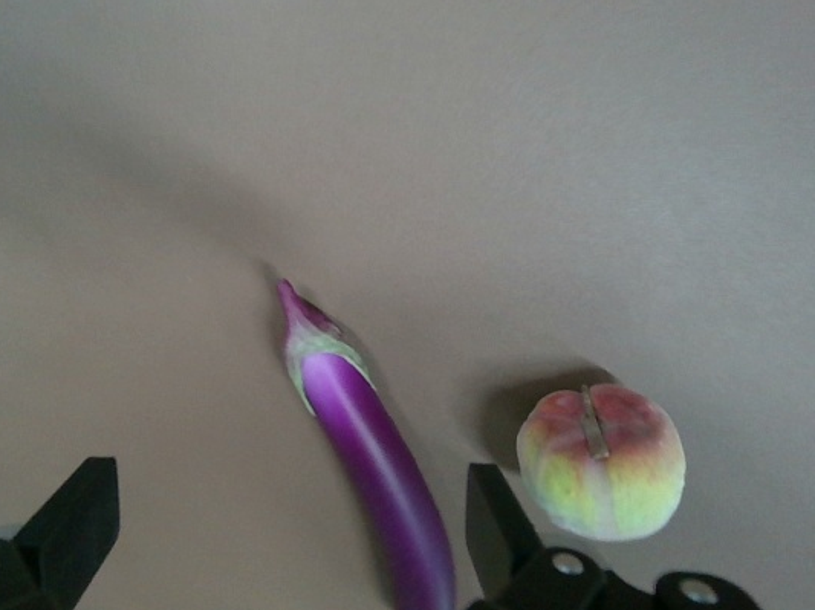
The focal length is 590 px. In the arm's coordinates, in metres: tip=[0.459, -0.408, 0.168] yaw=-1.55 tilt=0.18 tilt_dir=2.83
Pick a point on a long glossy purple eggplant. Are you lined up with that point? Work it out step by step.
Long glossy purple eggplant: pixel (327, 372)
Going straight down, the gripper lands at: (327, 318)
Gap right in the picture ≈ 0.002 m
Gap up in the picture ≈ -0.023 m
Picture right, in the arm's axes = (cos(yaw), sin(yaw)) = (cos(-1.55), sin(-1.55)) = (0.021, -1.000)
Picture up, in the arm's axes = (-sin(yaw), cos(yaw)) = (1.000, 0.021)
Move = gap right × picture right + gap up × picture up = 0.002 × (0.021, -1.000) + (-0.023) × (1.000, 0.021) = (-0.023, -0.002) m
Goal = tip + move = (0.459, -0.408) + (-0.023, -0.002) = (0.436, -0.410) m
Length of the move = √((-0.023)² + (-0.002)²) = 0.023 m
Lined up (within 0.02 m)? 0.023 ≥ 0.02, so no
